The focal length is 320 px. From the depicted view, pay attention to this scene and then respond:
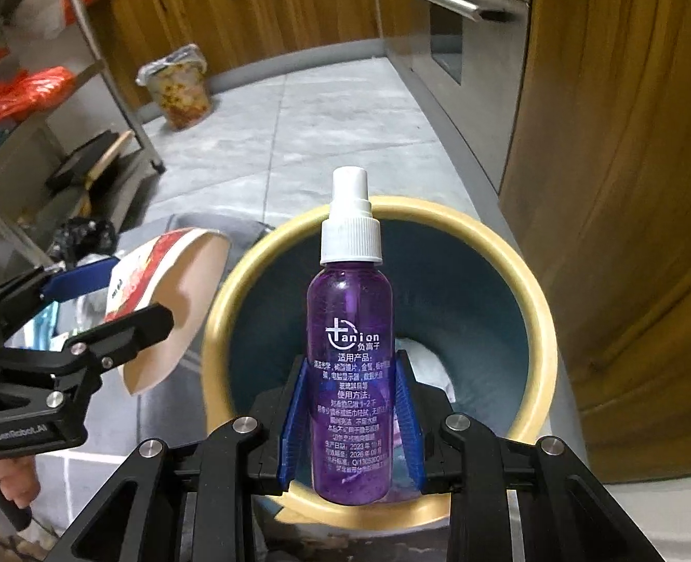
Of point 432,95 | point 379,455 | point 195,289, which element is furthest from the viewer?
point 432,95

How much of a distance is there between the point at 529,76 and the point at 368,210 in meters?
0.34

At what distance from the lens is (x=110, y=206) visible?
658 mm

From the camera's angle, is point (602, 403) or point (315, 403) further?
point (602, 403)

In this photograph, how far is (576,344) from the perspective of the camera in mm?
293

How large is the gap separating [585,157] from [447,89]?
0.44 m

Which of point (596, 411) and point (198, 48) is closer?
point (596, 411)

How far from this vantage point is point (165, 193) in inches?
32.65

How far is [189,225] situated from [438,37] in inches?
23.80

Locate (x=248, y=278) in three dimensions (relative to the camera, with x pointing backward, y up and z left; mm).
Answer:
(-260, 2, 81)

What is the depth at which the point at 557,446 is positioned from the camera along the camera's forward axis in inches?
2.36

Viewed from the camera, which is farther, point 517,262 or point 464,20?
point 464,20

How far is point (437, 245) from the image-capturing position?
28.2 cm

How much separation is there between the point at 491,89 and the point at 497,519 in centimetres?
50.7

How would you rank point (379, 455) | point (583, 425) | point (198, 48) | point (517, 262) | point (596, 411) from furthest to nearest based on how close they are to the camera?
point (198, 48)
point (583, 425)
point (596, 411)
point (517, 262)
point (379, 455)

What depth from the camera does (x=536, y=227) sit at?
357 mm

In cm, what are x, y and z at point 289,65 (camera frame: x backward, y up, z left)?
(-115.4, 94.3, 25.2)

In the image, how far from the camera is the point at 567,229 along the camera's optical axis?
0.29 m

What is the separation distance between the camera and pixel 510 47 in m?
0.28

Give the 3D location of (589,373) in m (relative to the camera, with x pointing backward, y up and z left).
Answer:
(-0.263, -0.101, -0.267)

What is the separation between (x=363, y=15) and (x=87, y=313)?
4.520 feet

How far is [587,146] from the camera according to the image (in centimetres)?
21.8

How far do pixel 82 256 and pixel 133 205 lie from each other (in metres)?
0.67
